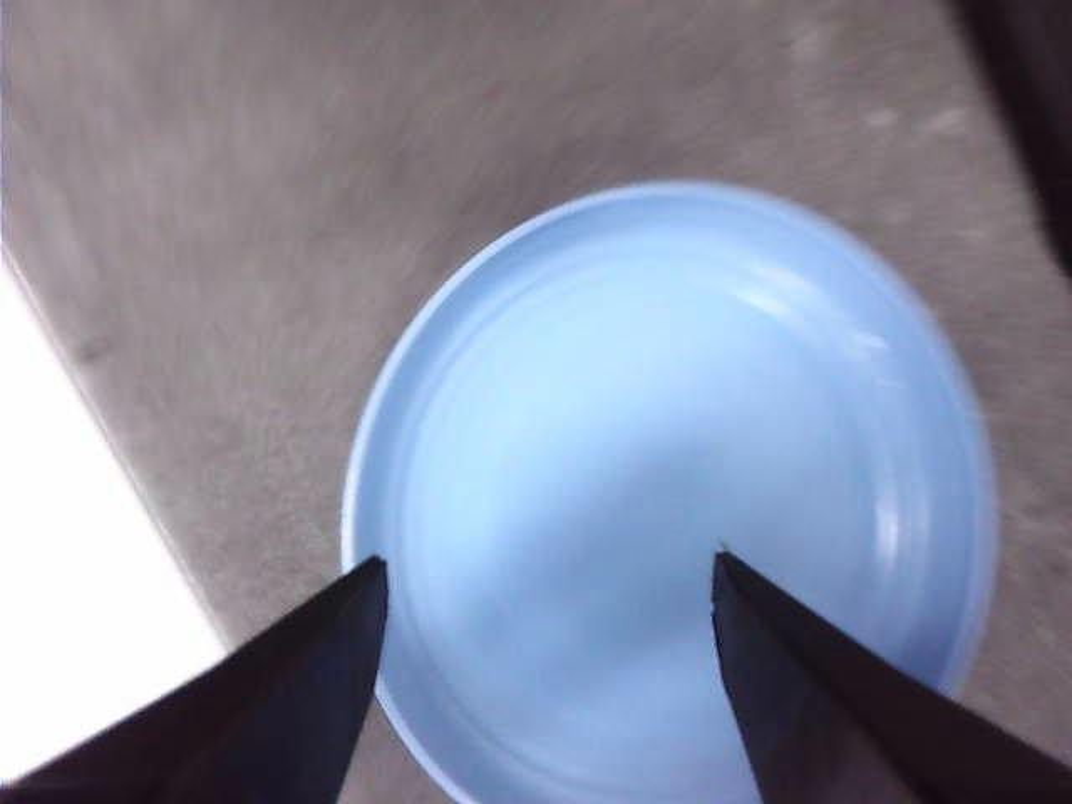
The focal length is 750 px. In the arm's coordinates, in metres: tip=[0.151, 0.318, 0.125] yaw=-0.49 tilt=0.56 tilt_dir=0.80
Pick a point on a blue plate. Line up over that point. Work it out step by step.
Blue plate: pixel (672, 372)
Spot straight below the gripper: (490, 554)
Offset right in the image ≈ 0.056 m
Offset up in the image ≈ 0.056 m
Image right, in the arm's axes = (cos(yaw), sin(yaw)) = (cos(-0.49), sin(-0.49)) = (0.882, -0.471)
Image up, in the arm's axes = (-sin(yaw), cos(yaw)) = (0.471, 0.882)
Move = offset right × image right + offset up × image up = 0.056 × (0.882, -0.471) + 0.056 × (0.471, 0.882) = (0.076, 0.023) m
New position = tip + move = (0.151, 0.318) + (0.076, 0.023) = (0.227, 0.341) m
Length of the move = √(0.076² + 0.023²) = 0.079 m
Already lined up (within 0.02 m)? 0.079 ≥ 0.02, so no
